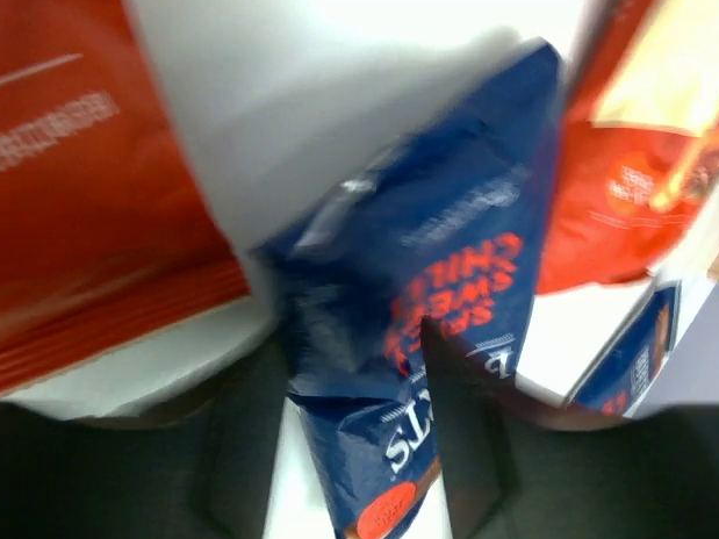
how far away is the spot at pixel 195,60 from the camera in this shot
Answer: approx. 10.1 cm
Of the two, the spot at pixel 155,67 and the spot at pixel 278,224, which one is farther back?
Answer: the spot at pixel 278,224
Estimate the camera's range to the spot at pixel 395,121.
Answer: approx. 14.4 cm
